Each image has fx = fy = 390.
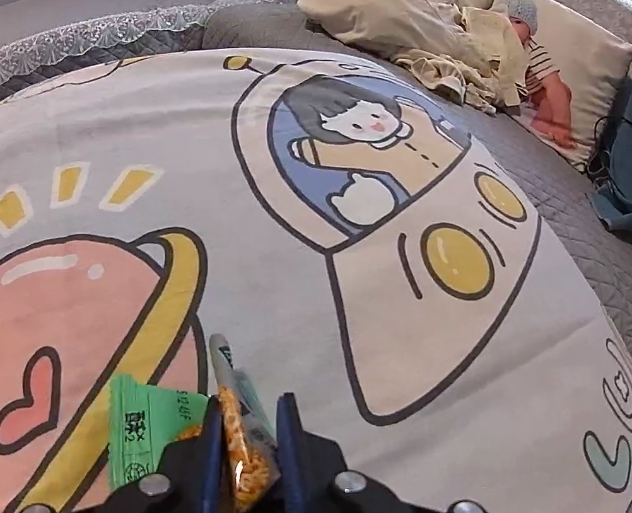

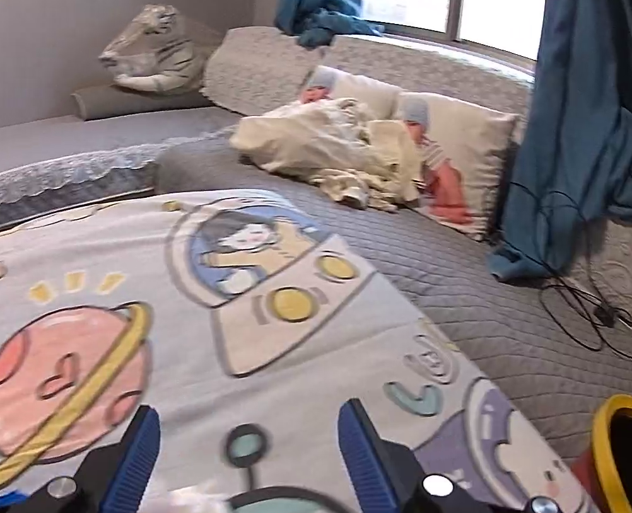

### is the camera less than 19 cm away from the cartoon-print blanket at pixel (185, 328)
nope

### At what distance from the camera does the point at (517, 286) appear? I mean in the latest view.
79 cm from the camera.

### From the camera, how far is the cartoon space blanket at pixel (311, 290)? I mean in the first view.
Maybe 17 cm.

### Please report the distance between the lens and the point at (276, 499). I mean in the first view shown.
I'd say 9 cm.

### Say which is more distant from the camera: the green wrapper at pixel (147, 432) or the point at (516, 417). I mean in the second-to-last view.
That's the point at (516, 417).

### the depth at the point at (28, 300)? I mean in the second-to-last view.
The point at (28, 300) sits about 14 cm away.

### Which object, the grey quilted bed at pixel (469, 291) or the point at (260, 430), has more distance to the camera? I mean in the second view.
The grey quilted bed at pixel (469, 291) is the more distant one.

